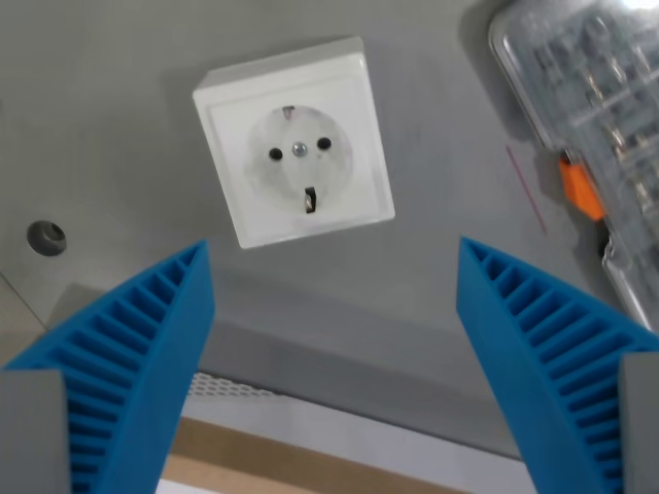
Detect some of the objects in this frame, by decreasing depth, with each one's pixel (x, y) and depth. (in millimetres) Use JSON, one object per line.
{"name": "transparent plastic organizer case", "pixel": [584, 74], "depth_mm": 244}
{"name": "white power socket", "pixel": [293, 138], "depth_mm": 238}

